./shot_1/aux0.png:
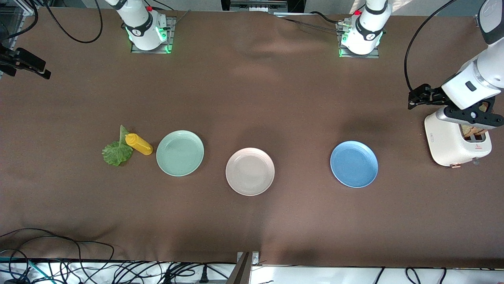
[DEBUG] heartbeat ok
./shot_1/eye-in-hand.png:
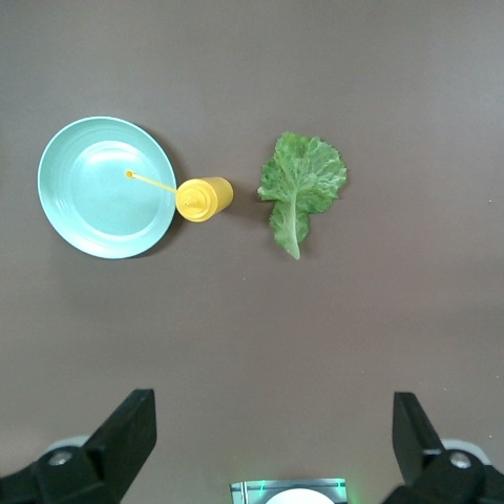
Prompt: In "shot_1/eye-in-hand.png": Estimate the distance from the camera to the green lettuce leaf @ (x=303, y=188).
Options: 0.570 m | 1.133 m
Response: 0.570 m

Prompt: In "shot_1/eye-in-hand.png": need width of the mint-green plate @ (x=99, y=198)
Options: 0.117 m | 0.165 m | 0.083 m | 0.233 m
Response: 0.165 m

